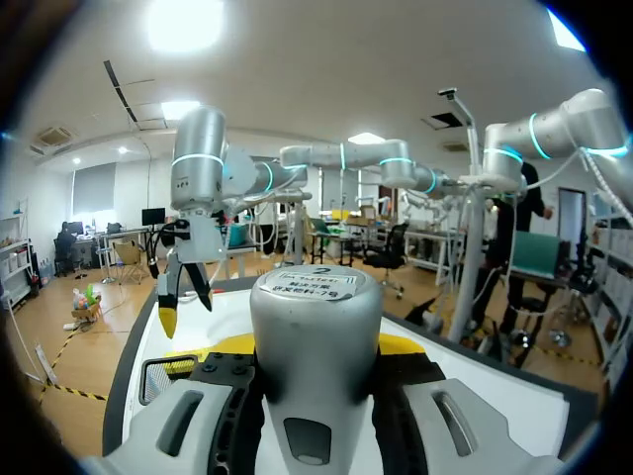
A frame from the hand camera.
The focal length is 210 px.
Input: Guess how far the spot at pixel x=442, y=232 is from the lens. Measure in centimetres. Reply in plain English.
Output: Relative to the camera, the spot at pixel x=442, y=232 sits at a depth of 307.1 centimetres.
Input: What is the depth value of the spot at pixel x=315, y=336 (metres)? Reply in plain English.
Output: The range from the camera to the spot at pixel x=315, y=336 is 0.061 metres.
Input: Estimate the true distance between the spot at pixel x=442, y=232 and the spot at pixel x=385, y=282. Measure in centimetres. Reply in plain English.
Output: As the crow flies, the spot at pixel x=442, y=232 to the spot at pixel x=385, y=282 is 142.3 centimetres.
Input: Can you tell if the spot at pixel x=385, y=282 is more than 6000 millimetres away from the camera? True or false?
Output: False.
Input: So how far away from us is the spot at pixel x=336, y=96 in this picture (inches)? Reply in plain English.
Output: In camera coordinates, the spot at pixel x=336, y=96 has a depth of 93.1 inches.
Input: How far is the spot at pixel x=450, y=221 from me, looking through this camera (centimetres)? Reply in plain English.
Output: The z-distance from the camera to the spot at pixel x=450, y=221 is 316.1 centimetres.
